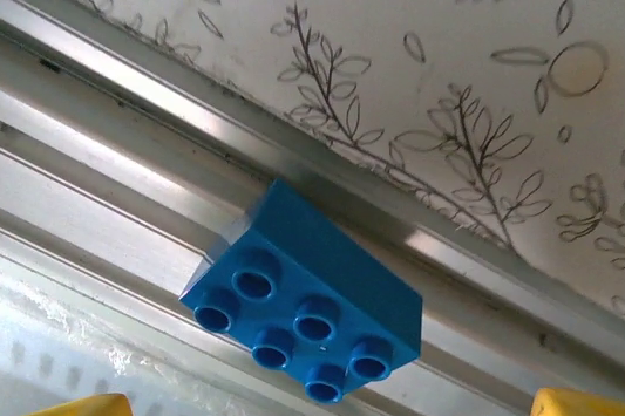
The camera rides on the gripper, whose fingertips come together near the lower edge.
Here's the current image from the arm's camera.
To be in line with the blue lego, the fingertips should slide 0.002m left.
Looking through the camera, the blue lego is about 0.092m away.
